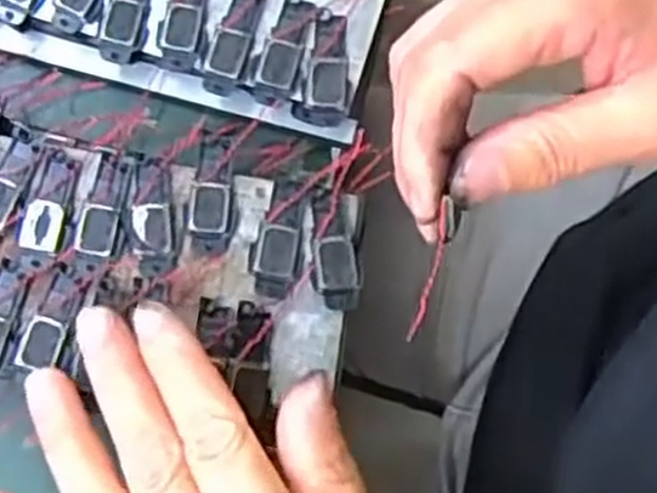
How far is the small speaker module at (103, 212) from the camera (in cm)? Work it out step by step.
Endpoints: (117, 152), (90, 260)
True size ≈ 3.6 cm
Size in pixels = √((117 - 90)² + (260 - 152)²) = 111 px
Focal length ≈ 930 px
Distance = focal length · true size / size in pixels = 930 · 3.6 / 111 = 30.2 cm
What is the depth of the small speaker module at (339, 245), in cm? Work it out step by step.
Endpoints: (330, 195), (331, 309)
True size ≈ 3.7 cm
Size in pixels = √((331 - 330)² + (309 - 195)²) = 114 px
Distance = focal length · true size / size in pixels = 930 · 3.7 / 114 = 30.2 cm
